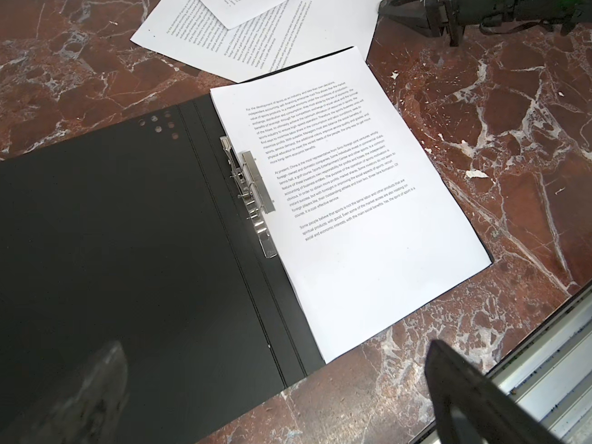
[request] From the image, estimate how long the sheet at column 377, row 243 really is. (in millimeters)
[reply] It's 299 millimeters long.
[request] The metal spine clip at column 253, row 195 to the sheet at column 377, row 243, how far (millimeters)?
[reply] About 140 millimeters, straight-line.
